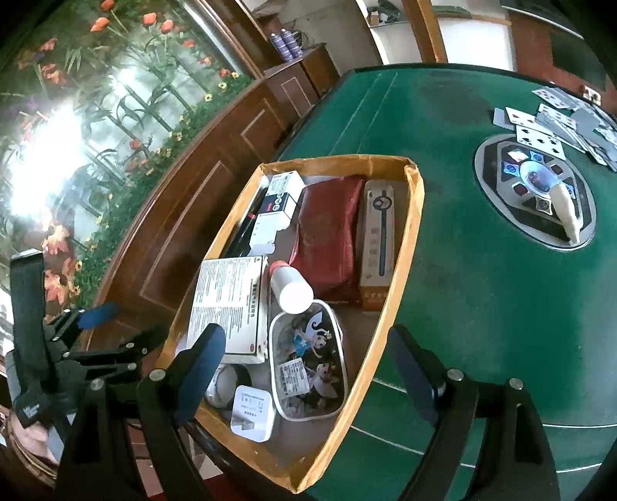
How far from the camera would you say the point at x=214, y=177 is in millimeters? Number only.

966

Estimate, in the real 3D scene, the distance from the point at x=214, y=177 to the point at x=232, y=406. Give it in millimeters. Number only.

991

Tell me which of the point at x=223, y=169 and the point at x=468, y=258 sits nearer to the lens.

point at x=468, y=258

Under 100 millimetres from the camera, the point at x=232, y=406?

no

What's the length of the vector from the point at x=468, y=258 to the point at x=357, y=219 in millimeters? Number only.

119

